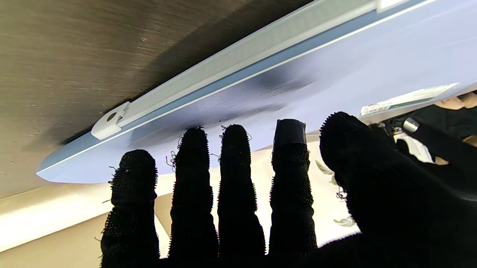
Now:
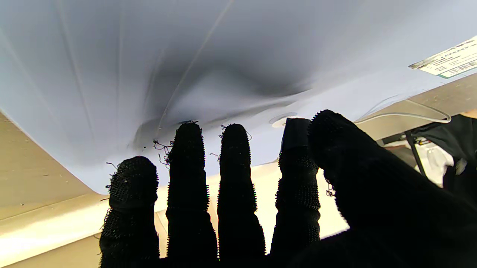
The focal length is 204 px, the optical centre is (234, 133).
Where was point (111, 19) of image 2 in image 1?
out of view
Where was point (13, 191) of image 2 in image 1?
out of view
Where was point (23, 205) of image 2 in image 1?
out of view
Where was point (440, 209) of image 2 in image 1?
on the gripper
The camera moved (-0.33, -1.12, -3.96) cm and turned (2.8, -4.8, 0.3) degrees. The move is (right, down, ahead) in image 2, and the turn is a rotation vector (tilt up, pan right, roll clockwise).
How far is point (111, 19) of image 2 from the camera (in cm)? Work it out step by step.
Match in image 1: out of view, so can't triangulate
Depth by eye ≈ 6.2 cm
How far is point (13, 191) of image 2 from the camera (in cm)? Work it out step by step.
Match in image 1: out of view, so can't triangulate
Depth by eye ≈ 23.4 cm
